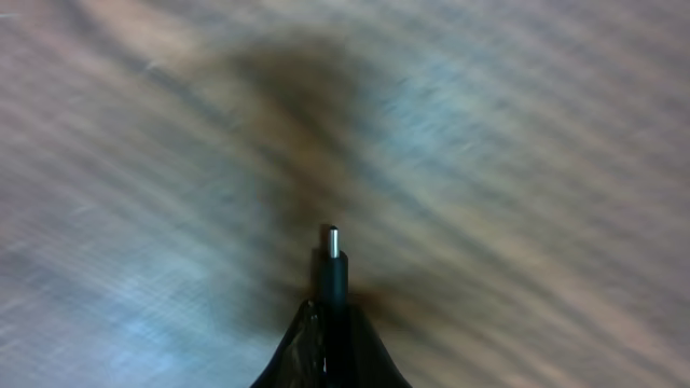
Estimate the distance from the camera to the spot at (x=299, y=169). Roughly is fine.

0.09 m

what depth is the spot at (x=317, y=42) at
Roughly is fine.

0.09 m

What depth does the camera see the spot at (x=249, y=332) at? Roughly is fine.

0.10 m

does the spot at (x=283, y=94) sit further than 0.2 m away from the lens

no

Find the distance between the spot at (x=651, y=26) and the camera. Roughly is fine.

0.10 m

Distance of the spot at (x=651, y=26) relative to the spot at (x=317, y=42)? Roughly is fine.

0.09 m

